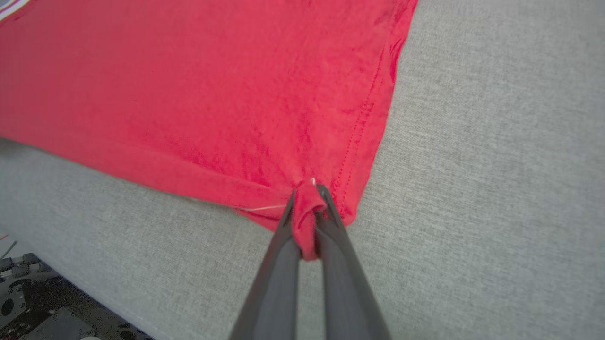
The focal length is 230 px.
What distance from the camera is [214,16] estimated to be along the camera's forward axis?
0.180 metres

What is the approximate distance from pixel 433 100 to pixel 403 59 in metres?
0.036

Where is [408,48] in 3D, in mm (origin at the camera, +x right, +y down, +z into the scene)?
(74, -83, 158)

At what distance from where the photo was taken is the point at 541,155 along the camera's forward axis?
0.415ft

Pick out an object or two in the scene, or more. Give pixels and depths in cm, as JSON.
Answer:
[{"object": "garment", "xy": [212, 95], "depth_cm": 16.3}]

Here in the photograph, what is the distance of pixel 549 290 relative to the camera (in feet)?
0.353

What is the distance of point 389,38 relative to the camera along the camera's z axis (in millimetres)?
153

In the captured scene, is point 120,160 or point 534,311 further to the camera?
point 120,160

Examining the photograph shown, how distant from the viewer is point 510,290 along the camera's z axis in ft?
0.362

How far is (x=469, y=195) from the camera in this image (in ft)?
0.411

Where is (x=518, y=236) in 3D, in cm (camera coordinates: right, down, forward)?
(11.3, 3.5, 11.6)

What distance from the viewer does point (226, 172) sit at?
0.481 feet

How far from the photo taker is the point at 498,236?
118 mm

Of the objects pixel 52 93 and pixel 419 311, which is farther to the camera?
pixel 52 93

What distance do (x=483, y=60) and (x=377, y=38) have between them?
0.236 feet

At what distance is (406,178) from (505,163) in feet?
0.184

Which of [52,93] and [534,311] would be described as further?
[52,93]

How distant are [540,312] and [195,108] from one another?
228 mm
